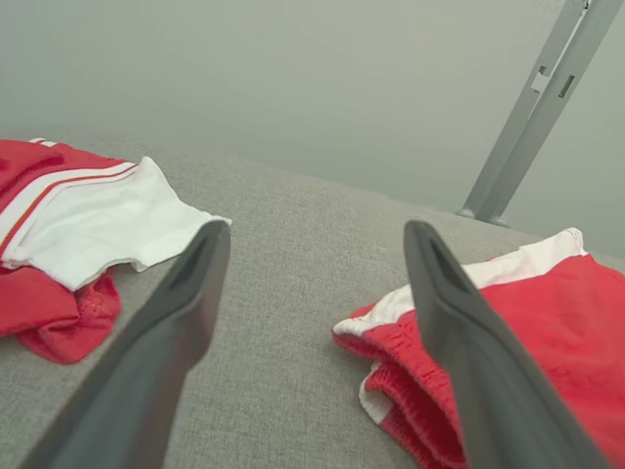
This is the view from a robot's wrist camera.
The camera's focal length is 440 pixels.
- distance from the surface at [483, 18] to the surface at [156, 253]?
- About 585 millimeters.
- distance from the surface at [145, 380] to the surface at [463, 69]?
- About 701 millimeters.
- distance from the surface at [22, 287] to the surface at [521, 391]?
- About 226 millimeters.
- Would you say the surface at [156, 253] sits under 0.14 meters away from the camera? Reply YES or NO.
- NO
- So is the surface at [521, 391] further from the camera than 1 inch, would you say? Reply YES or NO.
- YES
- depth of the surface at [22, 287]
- Looks like 211 millimeters.
